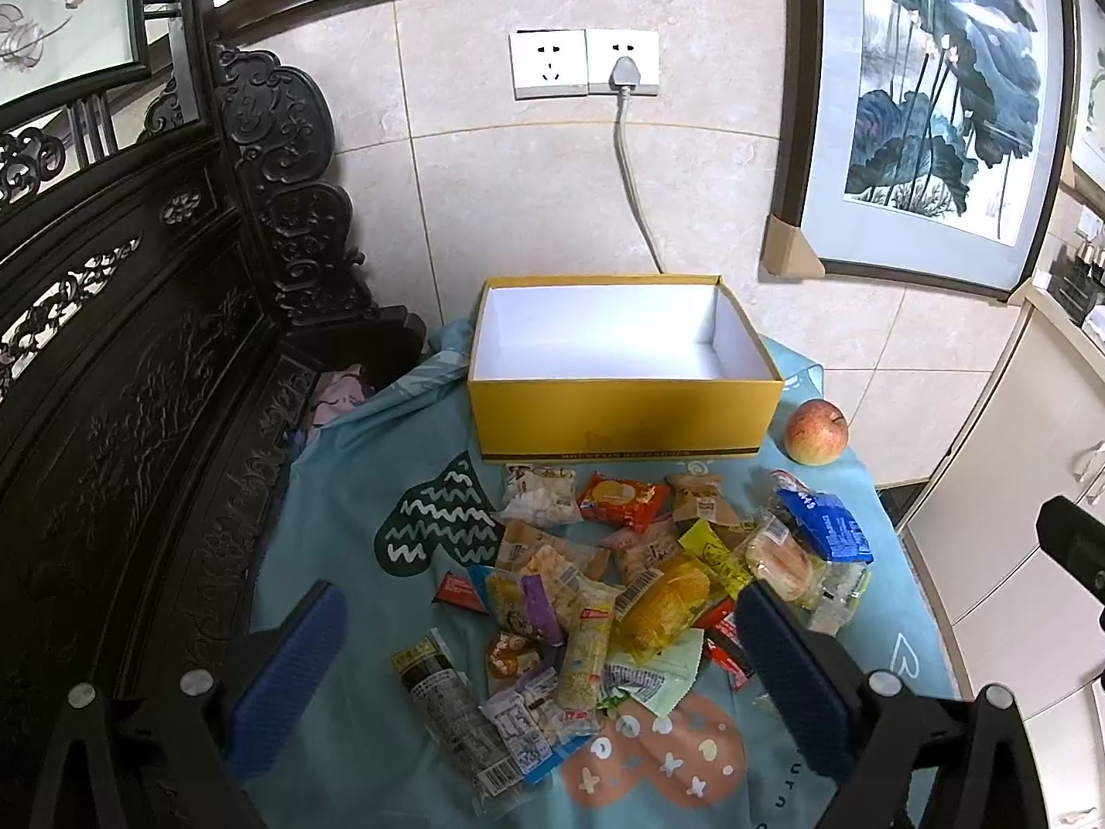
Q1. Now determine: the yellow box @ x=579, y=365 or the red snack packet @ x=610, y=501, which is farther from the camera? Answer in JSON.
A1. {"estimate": "yellow box"}

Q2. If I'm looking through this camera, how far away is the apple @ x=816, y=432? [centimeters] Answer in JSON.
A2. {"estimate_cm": 46.4}

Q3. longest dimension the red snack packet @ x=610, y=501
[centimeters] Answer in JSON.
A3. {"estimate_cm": 8.1}

